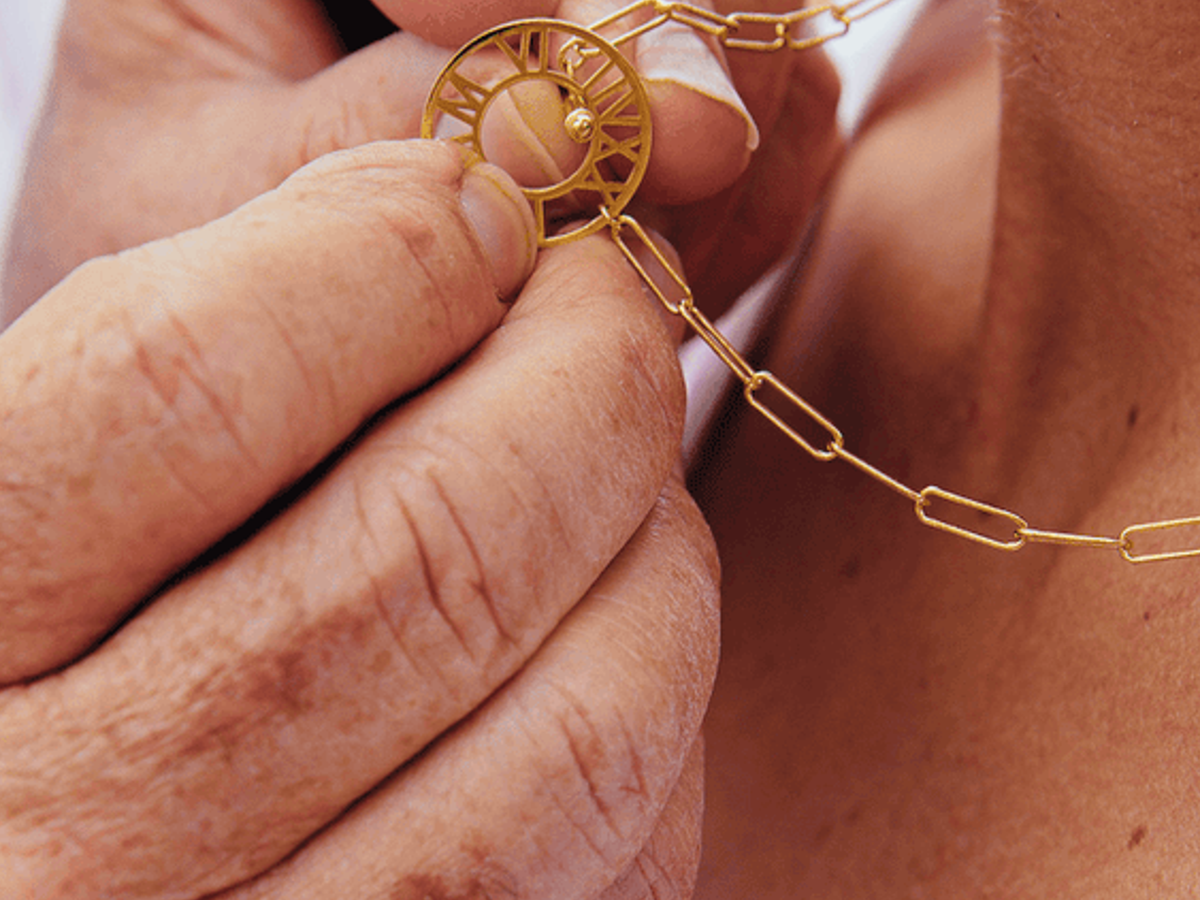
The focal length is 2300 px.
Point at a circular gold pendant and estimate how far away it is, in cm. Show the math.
Location: (578, 111)
Endpoints: (465, 41), (636, 188)
Size in pixels = √((636 - 465)² + (188 - 41)²) = 225 px
Actual size ≈ 1.9 cm
Depth = focal length × actual size / size in pixels = 2300 × 1.9 / 225 = 19.4 cm
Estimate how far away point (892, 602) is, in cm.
23.3
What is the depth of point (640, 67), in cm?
19.2
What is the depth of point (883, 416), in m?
0.24
